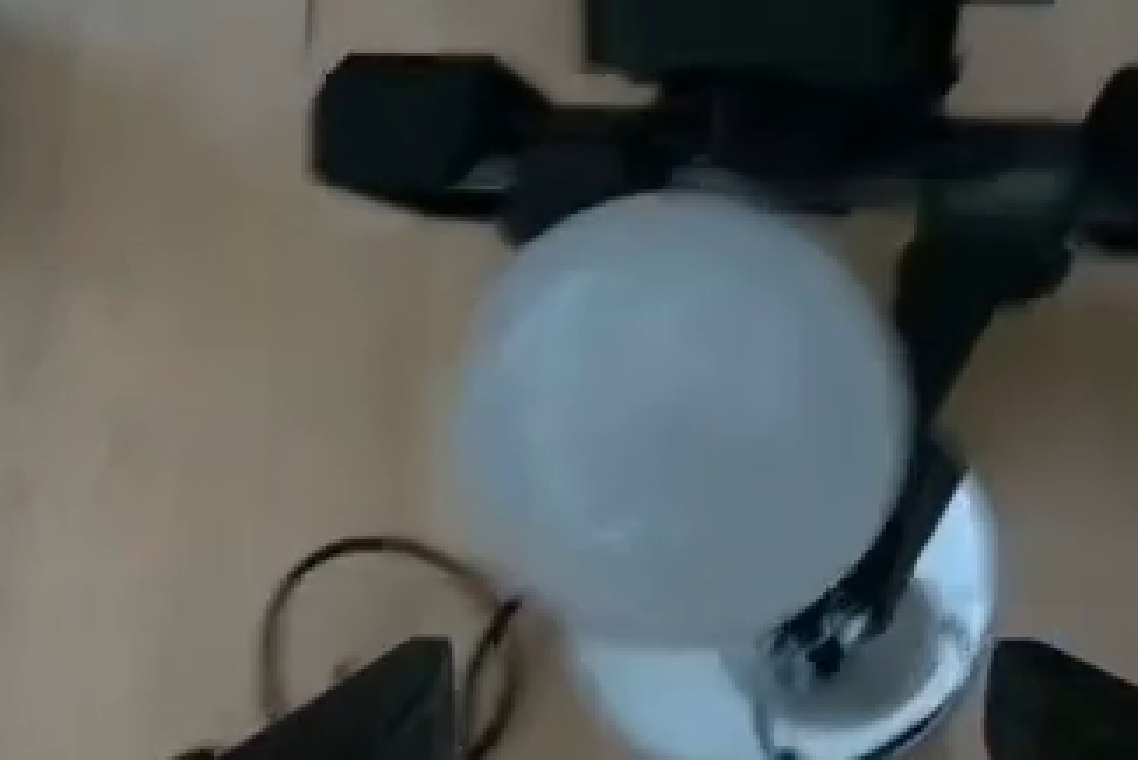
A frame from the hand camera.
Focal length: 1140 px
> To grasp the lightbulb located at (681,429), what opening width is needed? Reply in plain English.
That'd be about 5.4 cm.
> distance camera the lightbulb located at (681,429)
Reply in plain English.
The camera is 13.0 cm from the lightbulb located at (681,429).
